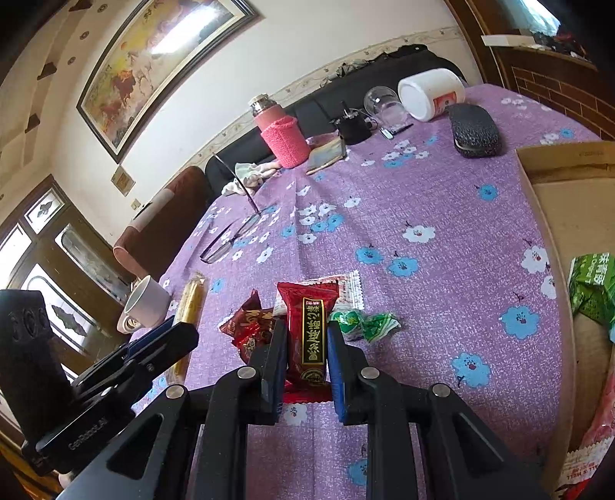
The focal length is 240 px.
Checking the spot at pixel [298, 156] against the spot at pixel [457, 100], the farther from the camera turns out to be the spot at pixel [298, 156].
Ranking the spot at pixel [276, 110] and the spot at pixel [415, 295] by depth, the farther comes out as the spot at pixel [276, 110].
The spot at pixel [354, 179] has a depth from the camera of 31 cm.
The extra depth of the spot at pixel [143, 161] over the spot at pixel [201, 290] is 156 cm.
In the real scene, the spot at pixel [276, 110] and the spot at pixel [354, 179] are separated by 28 cm, point to point.
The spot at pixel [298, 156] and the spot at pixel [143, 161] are 208 cm apart.
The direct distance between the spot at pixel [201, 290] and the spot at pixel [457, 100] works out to 47 cm.
